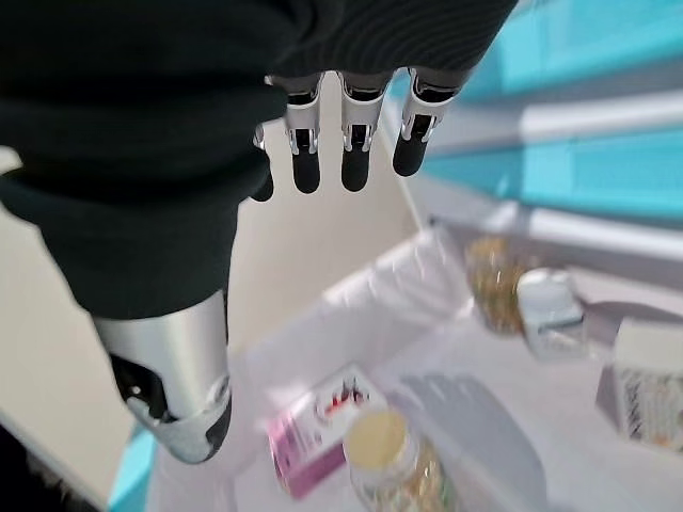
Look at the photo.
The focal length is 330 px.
Prompt: What's the range from the camera to point (628, 304)? Measure in millimeters. Number only.
Response: 210

Prompt: Using depth, how far is point (550, 269) from point (59, 139)? Measure in millimeters. Number only.
Response: 291

Prompt: point (568, 261) vs point (302, 149), which is further away
Response: point (568, 261)

Prompt: Could you estimate how far point (59, 139) is from the camera? Measure in millimeters. Number only.
Response: 41

Prompt: Is point (319, 356) further back in the scene than point (335, 188)? Write 1 for yes and 0 for no.
Response: 0

Prompt: 200mm: is point (550, 269) farther than that from the camera? Write 1 for yes and 0 for no.
Response: 1

Prompt: How far is point (628, 304) away from point (302, 149)? Measure in millimeters. Number only.
Response: 227

Prompt: So how far is point (568, 261) from point (319, 356)? Measure in millimeters. Number only.
Response: 224

